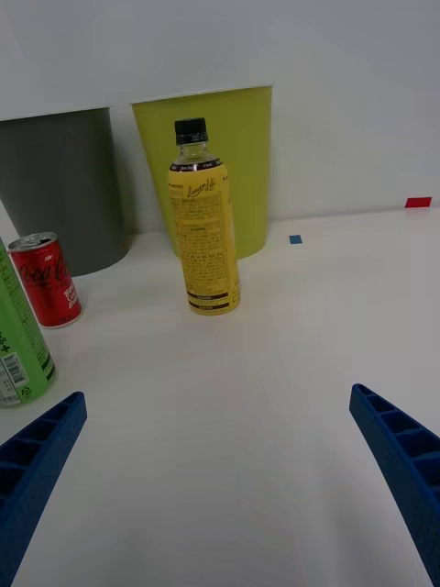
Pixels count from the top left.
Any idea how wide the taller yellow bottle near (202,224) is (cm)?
Roughly 6.4 centimetres.

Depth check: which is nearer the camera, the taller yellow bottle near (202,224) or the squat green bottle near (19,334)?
The squat green bottle.

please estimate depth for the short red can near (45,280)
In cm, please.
Roughly 39.9 centimetres.

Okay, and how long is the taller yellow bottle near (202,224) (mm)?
Roughly 195 millimetres.

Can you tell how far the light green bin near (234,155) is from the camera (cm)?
Roughly 46.4 centimetres.

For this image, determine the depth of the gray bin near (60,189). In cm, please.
Roughly 48.7 centimetres.

